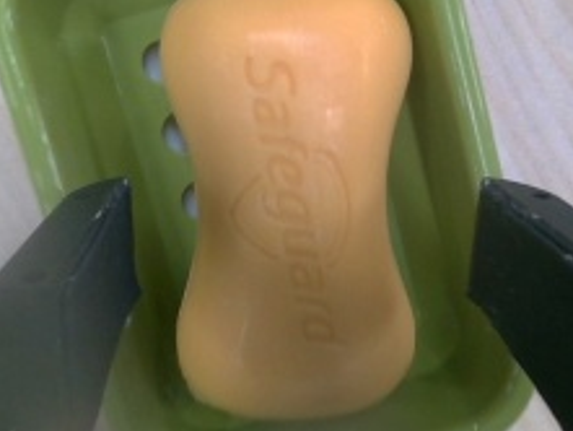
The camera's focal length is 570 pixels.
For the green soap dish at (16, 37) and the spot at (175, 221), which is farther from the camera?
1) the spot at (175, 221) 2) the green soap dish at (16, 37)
1)
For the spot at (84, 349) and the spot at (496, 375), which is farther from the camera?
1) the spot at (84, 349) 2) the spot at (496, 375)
2)
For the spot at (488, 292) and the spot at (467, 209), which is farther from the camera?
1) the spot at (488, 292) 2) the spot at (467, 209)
2)
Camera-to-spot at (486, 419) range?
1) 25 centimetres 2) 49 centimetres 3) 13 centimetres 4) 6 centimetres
3)
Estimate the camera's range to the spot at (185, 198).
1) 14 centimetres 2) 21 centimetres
1)
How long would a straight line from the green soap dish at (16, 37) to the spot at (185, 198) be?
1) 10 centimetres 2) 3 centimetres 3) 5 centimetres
3)
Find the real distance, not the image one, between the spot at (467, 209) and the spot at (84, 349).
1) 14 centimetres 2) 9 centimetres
2)
